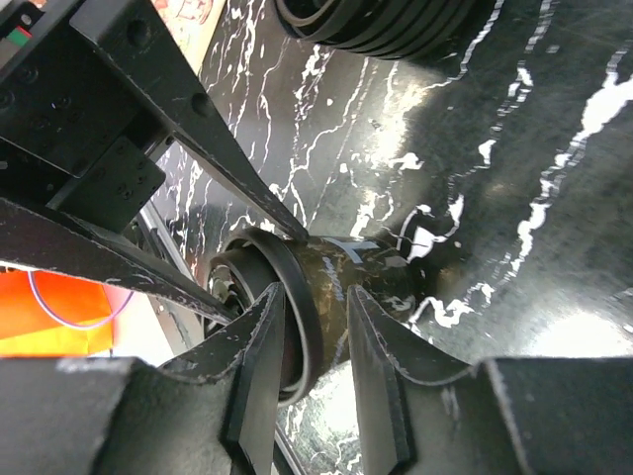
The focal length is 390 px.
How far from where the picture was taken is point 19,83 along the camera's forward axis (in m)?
0.112

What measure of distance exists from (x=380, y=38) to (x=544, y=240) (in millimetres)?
119

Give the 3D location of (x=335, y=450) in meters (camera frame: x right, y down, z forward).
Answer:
(0.012, 0.170, 0.313)

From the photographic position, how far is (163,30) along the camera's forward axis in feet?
0.409

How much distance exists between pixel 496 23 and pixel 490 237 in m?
0.103

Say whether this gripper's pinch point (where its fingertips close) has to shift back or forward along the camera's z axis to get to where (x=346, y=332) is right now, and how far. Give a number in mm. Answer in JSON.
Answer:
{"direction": "forward", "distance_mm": 29}

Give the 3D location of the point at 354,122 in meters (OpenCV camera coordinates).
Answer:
(0.023, -0.080, 0.259)

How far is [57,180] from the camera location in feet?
0.505

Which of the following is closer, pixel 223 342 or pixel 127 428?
pixel 127 428

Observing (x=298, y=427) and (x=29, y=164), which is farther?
(x=298, y=427)

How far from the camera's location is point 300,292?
16.0 cm

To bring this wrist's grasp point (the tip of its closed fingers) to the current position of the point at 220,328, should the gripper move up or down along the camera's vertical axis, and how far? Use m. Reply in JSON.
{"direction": "down", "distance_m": 0.024}

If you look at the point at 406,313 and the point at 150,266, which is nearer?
the point at 150,266

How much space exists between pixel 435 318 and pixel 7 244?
0.663ft

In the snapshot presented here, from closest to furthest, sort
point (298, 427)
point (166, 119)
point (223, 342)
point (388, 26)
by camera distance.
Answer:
point (223, 342) < point (166, 119) < point (388, 26) < point (298, 427)

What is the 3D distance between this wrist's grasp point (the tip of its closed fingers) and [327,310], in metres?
0.024

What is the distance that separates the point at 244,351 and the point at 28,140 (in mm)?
106

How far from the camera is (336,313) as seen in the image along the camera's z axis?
174 millimetres

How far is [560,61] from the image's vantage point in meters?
0.165

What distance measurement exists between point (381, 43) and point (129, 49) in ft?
0.364

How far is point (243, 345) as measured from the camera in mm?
86

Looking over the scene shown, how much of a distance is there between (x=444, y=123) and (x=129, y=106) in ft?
0.507

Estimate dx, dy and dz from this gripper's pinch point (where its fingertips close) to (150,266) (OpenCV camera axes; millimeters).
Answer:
(-67, -9, 8)

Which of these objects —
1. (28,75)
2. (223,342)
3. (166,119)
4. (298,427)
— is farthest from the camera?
(298,427)

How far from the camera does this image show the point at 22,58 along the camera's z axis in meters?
0.109

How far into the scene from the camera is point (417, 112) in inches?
8.70

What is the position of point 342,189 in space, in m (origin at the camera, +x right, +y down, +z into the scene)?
(0.016, -0.037, 0.274)
